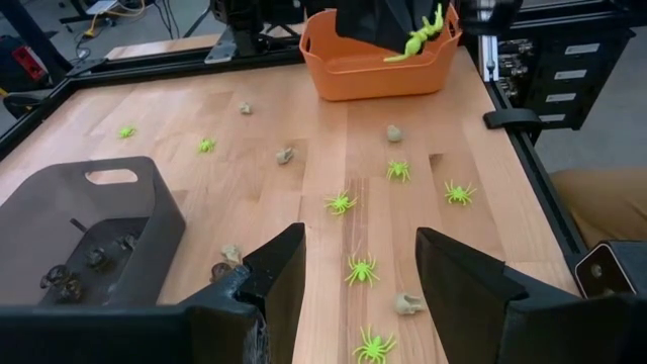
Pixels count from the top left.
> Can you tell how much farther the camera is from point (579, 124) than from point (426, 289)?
0.502 m
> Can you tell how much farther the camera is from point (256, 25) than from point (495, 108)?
0.136 m
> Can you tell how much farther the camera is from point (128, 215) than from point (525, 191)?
0.049 m
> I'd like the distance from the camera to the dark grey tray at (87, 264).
0.325 m
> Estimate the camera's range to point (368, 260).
0.293 m
